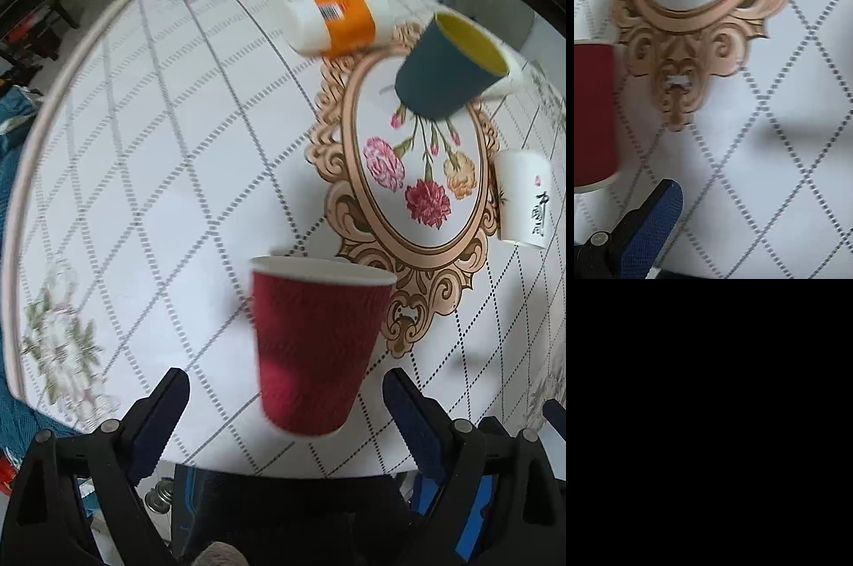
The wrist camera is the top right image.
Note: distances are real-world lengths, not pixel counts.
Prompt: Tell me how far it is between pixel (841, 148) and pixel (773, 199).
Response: 0.069 metres

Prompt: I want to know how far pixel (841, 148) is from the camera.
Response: 0.185 metres

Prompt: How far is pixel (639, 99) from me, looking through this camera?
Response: 0.237 metres

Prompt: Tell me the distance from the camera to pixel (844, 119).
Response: 0.182 metres

